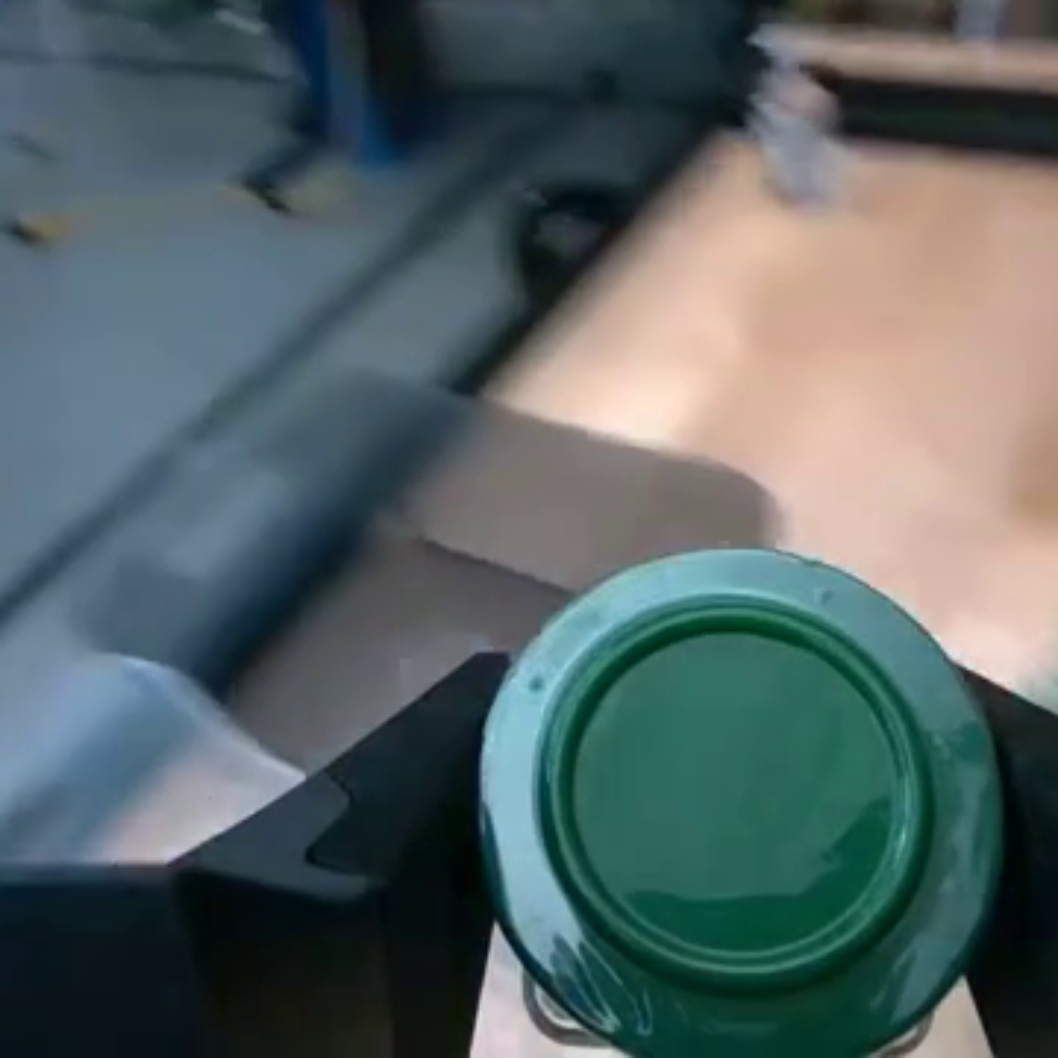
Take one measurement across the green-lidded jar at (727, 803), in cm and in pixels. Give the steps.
Physical span ≈ 4.2 cm
Endpoints: (483, 803), (997, 803)
Apparent span = 997 − 483 = 514 px
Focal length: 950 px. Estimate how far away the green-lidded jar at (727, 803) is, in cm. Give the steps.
Depth = focal length × physical span / apparent span = 950 × 4.2 / 514 = 7.8 cm
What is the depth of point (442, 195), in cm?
246.8
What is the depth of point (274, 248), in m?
2.383
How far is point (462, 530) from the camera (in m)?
0.411
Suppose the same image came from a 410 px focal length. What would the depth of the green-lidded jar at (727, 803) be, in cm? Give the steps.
Depth = focal length × physical span / apparent span = 410 × 4.2 / 514 = 3.4 cm
